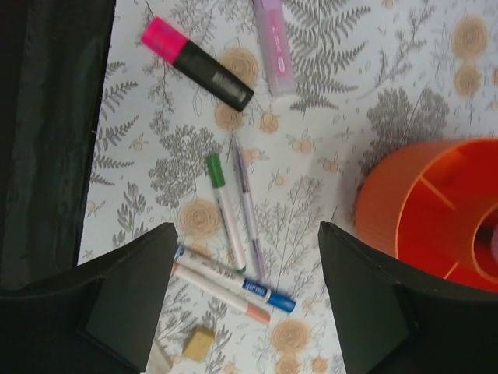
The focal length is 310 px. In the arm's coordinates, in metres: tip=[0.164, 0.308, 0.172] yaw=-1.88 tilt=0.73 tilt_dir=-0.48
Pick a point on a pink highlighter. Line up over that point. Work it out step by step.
Pink highlighter: at (268, 11)
Going straight down, the gripper lands at: (226, 186)
Error right in the image ≈ 0.038 m
Error up in the image ≈ 0.156 m
Image right, in the arm's axes = (cos(yaw), sin(yaw)) = (cos(-1.88), sin(-1.88)) = (-0.304, -0.953)
Image up, in the arm's axes = (-sin(yaw), cos(yaw)) = (0.953, -0.304)
Move = error right × image right + error up × image up = 0.038 × (-0.304, -0.953) + 0.156 × (0.953, -0.304) = (0.137, -0.084) m
Target = tip + move = (0.164, 0.308) + (0.137, -0.084) = (0.301, 0.224) m
Distance to move = √(0.137² + (-0.084)²) = 0.161 m
Lined up before the move (within 0.02 m)? 0.161 ≥ 0.02, so no
